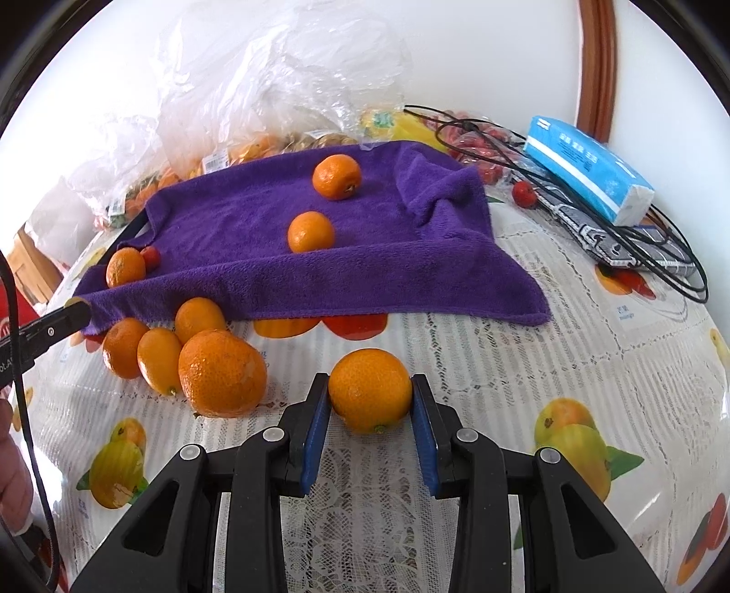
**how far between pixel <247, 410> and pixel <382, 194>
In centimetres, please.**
21.2 cm.

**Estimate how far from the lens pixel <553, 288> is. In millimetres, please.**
162 mm.

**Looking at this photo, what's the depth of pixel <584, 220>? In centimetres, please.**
18.9 cm.

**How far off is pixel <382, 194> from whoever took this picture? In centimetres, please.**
24.3 cm.

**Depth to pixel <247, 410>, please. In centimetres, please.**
11.2 cm.

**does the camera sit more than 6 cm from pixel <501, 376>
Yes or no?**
Yes.

